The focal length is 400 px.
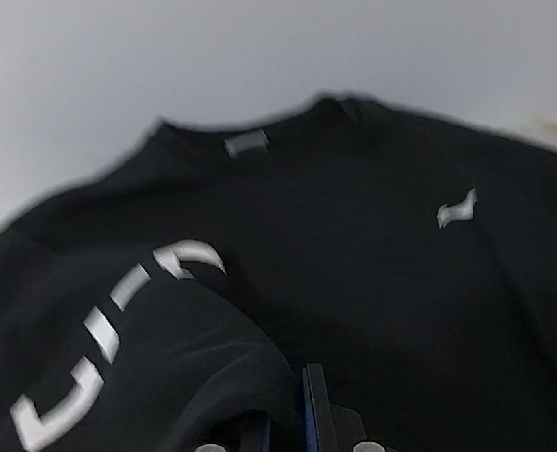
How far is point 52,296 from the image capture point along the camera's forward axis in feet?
0.73

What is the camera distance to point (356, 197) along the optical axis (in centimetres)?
30.4

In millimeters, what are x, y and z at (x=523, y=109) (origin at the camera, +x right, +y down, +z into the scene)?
(305, -156, 422)

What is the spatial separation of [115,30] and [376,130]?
0.823ft

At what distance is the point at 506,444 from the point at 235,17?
36.4 centimetres

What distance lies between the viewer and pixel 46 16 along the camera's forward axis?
275 millimetres

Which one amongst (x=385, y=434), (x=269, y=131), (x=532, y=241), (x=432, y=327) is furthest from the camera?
(x=269, y=131)

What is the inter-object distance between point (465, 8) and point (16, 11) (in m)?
0.43

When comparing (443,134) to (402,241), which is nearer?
(402,241)

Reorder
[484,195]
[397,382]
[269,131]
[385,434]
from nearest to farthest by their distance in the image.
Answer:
[385,434] < [397,382] < [484,195] < [269,131]

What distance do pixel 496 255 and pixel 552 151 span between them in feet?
0.60

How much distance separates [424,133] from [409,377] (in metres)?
0.25

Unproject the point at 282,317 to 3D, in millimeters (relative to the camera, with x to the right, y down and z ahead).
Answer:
(2, 52, 224)

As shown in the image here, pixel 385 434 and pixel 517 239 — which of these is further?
pixel 517 239

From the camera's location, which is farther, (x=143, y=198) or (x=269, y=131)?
(x=269, y=131)

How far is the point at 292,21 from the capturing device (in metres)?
0.33

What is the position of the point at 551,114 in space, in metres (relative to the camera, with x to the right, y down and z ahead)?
(0.362, -0.161, 0.432)

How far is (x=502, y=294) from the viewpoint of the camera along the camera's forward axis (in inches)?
8.78

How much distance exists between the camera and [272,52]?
13.55 inches

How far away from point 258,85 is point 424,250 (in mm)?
215

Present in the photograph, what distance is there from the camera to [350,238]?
0.886 feet

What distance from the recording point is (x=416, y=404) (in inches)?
6.91

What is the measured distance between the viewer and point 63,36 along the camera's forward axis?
29.1 centimetres
